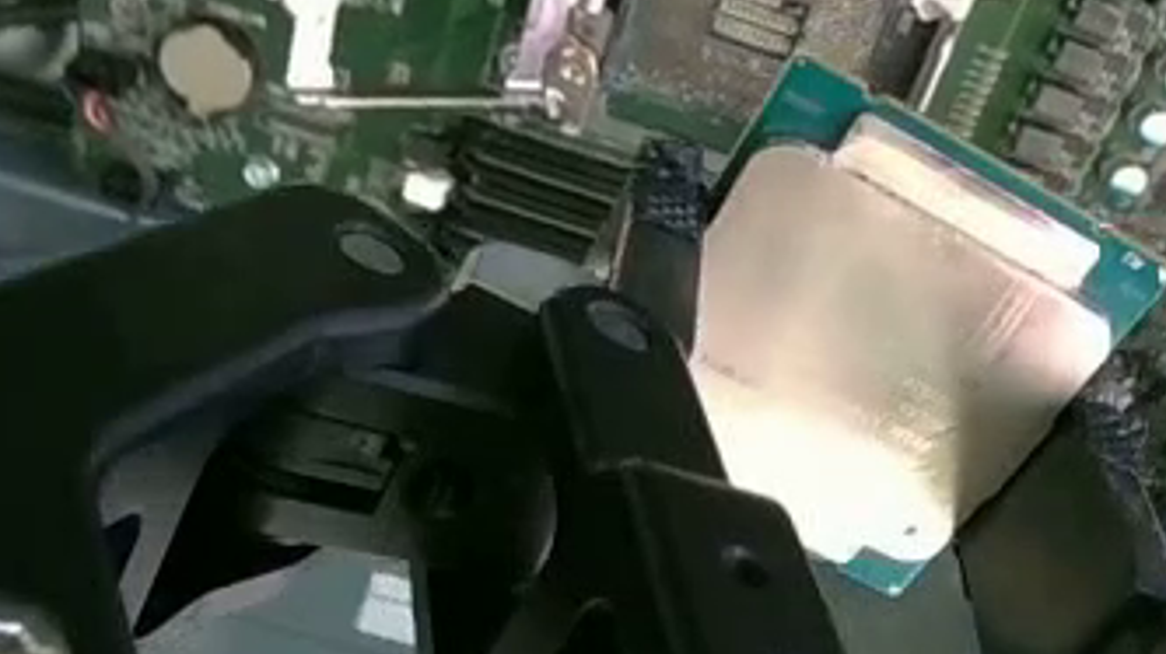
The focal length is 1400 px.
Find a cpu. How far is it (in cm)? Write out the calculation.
Location: (908, 330)
Edges: (701, 225), (1037, 439)
Size in pixels = √((1037 - 701)² + (439 - 225)²) = 398 px
Physical size ≈ 4.3 cm
Depth = focal length × physical size / size in pixels = 1400 × 4.3 / 398 = 15.1 cm
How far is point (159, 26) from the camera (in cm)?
30.8
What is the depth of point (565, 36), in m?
0.302
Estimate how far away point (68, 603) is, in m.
0.065
